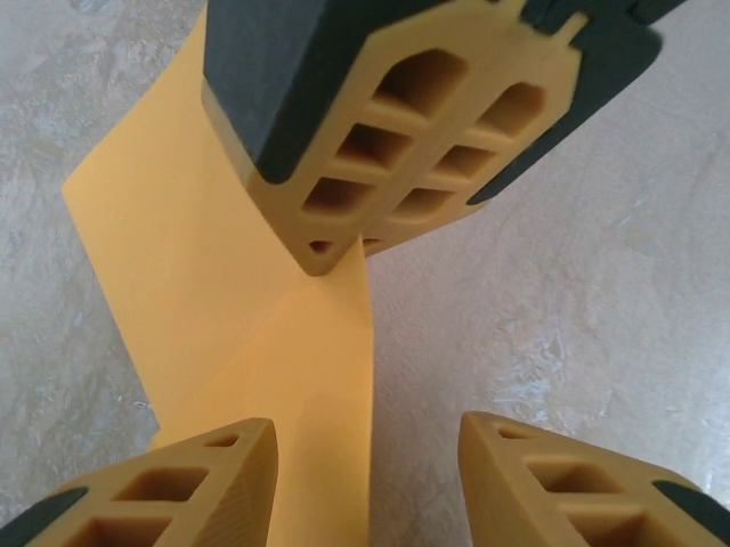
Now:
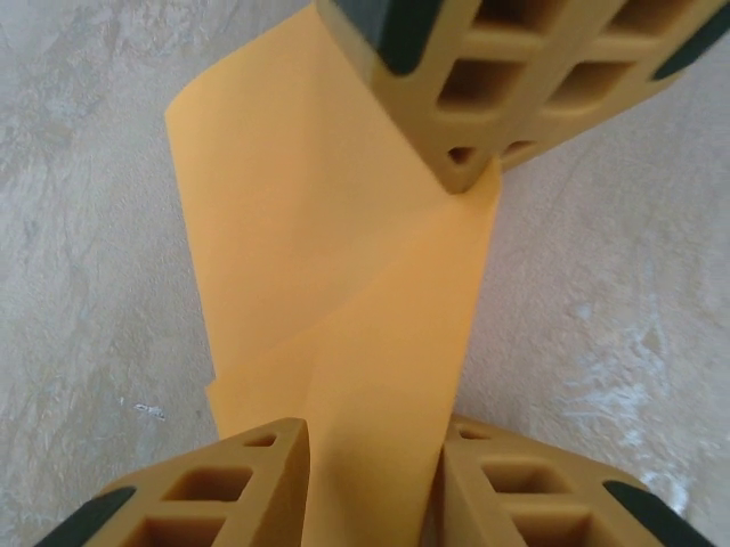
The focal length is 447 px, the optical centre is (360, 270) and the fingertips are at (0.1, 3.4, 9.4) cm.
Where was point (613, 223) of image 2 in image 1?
[530, 263]
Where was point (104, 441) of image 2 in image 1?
[101, 435]
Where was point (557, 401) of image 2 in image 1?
[490, 391]
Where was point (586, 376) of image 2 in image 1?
[511, 373]
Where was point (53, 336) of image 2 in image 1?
[44, 341]
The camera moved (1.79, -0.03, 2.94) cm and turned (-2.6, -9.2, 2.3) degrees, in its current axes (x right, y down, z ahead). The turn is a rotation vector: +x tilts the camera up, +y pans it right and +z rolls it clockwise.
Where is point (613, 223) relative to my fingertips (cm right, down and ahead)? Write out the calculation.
Match in image 1: (530, 263)
Lens distortion: small
Without the rotation = (530, 263) rotated by (2.6, 9.2, -2.3) degrees = (618, 232)
Parallax in y = 232 − 223 = 9 px, too small to triangulate
Depth ≈ 10.0 cm
Right of the camera = (x − centre x) × depth ÷ focal length = (613 − 360) × 10.0 ÷ 447 = 5.7 cm
Down from the camera = (y − centre y) × depth ÷ focal length = (223 − 270) × 10.0 ÷ 447 = -1.1 cm
Offset = (right, down, depth) − fingertips = (5.7, -1.1, 10.0) − (0.1, 3.4, 9.4) = (5.6, -4.5, 0.6) cm
If I closed now, would that point be between the fingertips? no
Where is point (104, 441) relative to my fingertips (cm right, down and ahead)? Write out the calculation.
Match in image 1: (101, 435)
Lens distortion: small
Without the rotation = (101, 435) rotated by (2.6, 9.2, -2.3) degrees = (198, 409)
Parallax in x = 198 − 104 = 94 px
Pixels from centre = 198 − 360 = -162 px
Depth = (focal length × move right − pixels from centre × move ahead) ÷ parallax = (447 × 1.79 − (-162) × 2.94) ÷ 94 = (800.13 − (-476.28)) ÷ 94 = 1276.41 ÷ 94 = 13.6 cm
Right of the camera = (x − centre x) × depth ÷ focal length = (104 − 360) × 13.6 ÷ 447 = -7.8 cm
Down from the camera = (y − centre y) × depth ÷ focal length = (441 − 270) × 13.6 ÷ 447 = 5.2 cm
Offset = (right, down, depth) − fingertips = (-7.8, 5.2, 13.6) − (0.1, 3.4, 9.4) = (-7.9, 1.8, 4.2) cm
If I closed now, would that point be between the fingertips? no
